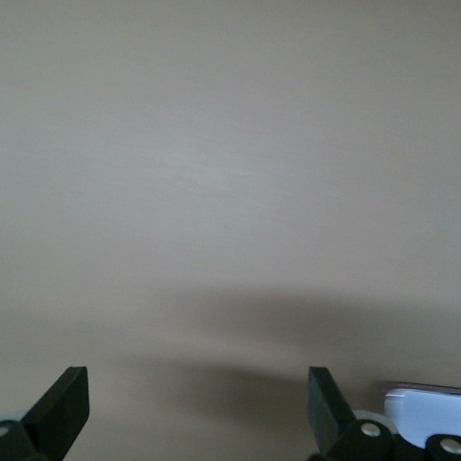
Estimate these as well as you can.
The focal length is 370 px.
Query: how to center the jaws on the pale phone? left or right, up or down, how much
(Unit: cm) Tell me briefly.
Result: Move 14.7 centimetres right and 6.5 centimetres down to align with the pale phone.
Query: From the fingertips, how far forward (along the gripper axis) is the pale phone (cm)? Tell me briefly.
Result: 8.1 centimetres forward.
